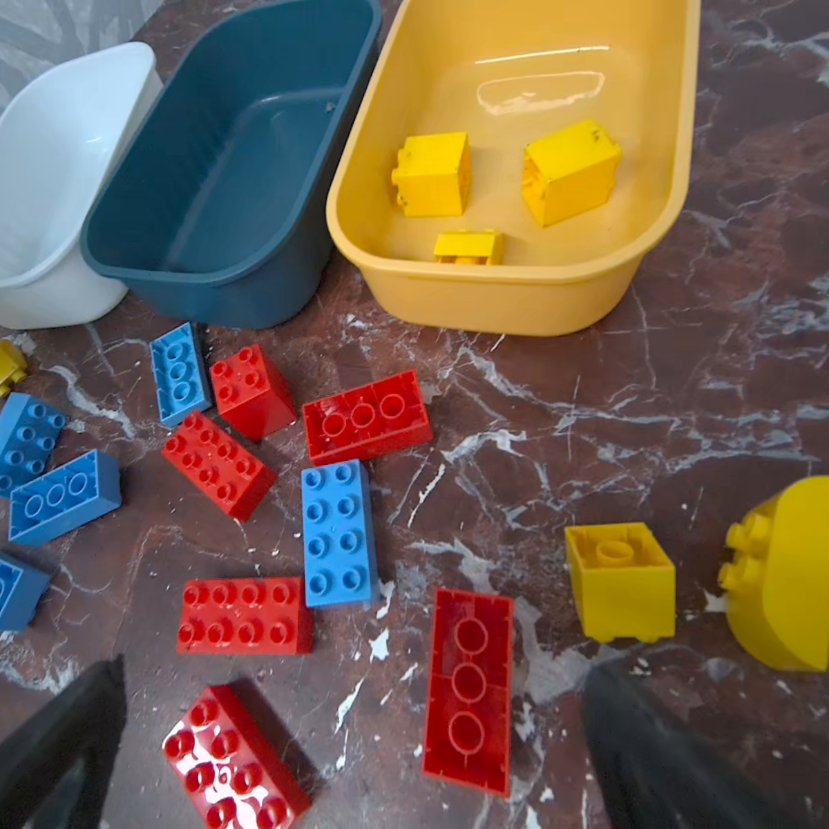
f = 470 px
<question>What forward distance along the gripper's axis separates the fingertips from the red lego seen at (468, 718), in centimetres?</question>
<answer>5.0 centimetres or so.</answer>
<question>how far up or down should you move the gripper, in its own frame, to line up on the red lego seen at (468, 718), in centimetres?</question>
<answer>The gripper should go 9.1 centimetres down.</answer>
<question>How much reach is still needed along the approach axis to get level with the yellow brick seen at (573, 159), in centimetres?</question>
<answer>The yellow brick seen at (573, 159): 22.1 centimetres.</answer>
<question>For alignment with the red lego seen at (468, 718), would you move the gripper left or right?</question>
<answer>Right, no doubt.</answer>
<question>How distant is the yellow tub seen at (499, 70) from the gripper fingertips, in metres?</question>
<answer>Approximately 0.393 metres.</answer>
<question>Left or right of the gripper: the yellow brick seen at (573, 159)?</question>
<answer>right</answer>
